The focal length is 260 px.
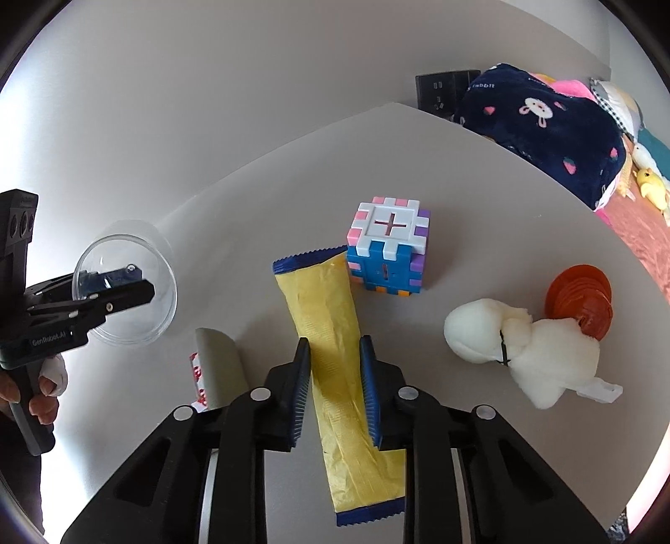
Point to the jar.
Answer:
[155, 311]

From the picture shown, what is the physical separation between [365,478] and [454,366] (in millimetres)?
71

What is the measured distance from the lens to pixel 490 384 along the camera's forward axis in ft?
0.348

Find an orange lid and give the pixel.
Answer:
[580,299]

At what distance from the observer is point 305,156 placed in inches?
10.18

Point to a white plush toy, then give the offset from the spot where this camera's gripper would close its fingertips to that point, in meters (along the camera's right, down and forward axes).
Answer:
(523, 347), offset (0.075, -0.009, -0.048)

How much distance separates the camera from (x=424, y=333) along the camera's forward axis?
131mm

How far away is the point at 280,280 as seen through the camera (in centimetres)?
14.1

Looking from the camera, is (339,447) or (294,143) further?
(294,143)

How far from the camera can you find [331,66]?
0.770ft

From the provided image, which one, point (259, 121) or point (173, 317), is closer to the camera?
point (173, 317)

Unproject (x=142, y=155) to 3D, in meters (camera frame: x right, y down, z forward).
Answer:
(-0.221, -0.142, 0.204)

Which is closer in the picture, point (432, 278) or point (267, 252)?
point (432, 278)

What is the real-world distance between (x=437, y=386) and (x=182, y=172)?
327mm

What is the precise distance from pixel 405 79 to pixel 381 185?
24.3 centimetres

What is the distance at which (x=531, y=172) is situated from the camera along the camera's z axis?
0.179 metres

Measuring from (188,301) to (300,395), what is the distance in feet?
0.482

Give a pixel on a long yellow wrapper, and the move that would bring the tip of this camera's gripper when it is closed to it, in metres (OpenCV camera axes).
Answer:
(335, 347), offset (-0.002, -0.007, -0.020)

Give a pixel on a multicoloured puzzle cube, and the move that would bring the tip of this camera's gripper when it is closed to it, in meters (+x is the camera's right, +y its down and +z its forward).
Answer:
(389, 247), offset (0.024, -0.052, -0.011)

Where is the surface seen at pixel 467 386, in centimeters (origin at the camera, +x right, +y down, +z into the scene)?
(6.6, 5.4, 10.9)

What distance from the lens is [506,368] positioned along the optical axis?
10.8cm

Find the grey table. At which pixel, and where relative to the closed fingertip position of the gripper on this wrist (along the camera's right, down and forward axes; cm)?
(481, 188), offset (12.0, -11.3, 5.0)

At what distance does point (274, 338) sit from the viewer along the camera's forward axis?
14.9 centimetres
